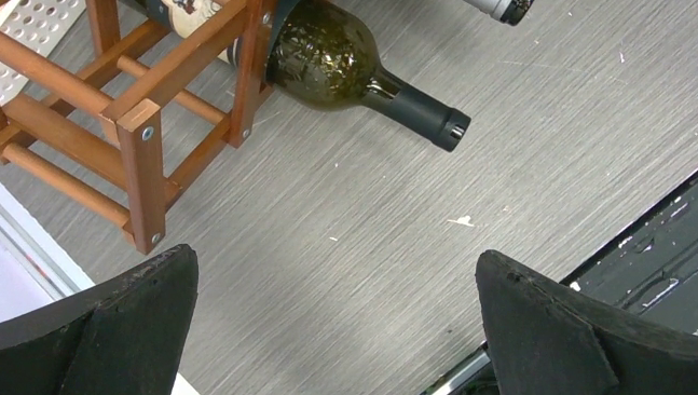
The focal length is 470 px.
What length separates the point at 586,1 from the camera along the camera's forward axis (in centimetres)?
39.3

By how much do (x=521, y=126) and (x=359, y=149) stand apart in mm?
145

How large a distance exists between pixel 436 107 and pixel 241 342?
305mm

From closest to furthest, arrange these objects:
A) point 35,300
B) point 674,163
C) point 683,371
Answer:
point 683,371
point 674,163
point 35,300

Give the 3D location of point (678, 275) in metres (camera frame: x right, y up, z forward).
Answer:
(0.290, -0.069, 0.411)

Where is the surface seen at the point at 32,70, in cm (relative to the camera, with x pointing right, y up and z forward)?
(-14.6, 5.9, 21.2)

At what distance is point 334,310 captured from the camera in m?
0.454

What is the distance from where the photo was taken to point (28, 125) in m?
0.293

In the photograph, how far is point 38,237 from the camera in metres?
0.490

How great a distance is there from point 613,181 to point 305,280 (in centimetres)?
29.3

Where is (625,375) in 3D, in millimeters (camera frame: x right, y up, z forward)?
(41, -27, 70)

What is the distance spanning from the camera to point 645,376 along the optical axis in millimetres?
65

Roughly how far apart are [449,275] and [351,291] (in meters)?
0.094

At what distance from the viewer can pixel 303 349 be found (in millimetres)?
463

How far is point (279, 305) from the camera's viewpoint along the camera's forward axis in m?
0.460

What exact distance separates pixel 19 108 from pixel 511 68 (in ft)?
1.233

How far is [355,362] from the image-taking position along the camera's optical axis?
0.459 metres

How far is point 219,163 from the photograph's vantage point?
1.472 ft

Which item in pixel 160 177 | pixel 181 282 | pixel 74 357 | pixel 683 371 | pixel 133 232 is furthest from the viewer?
pixel 133 232

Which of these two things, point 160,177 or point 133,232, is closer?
point 160,177

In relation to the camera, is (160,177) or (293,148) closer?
(160,177)

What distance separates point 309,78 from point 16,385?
28.1 cm

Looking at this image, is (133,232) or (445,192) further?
(445,192)
